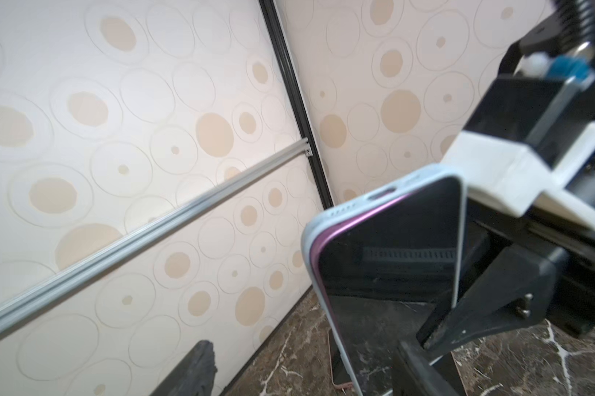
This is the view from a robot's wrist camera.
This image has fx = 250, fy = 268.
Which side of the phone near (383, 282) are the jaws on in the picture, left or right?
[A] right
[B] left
B
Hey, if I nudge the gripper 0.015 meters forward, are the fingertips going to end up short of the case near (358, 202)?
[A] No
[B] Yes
B
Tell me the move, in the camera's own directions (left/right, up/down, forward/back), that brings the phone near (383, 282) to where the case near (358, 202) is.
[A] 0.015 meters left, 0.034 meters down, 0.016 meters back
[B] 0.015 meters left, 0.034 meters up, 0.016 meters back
B
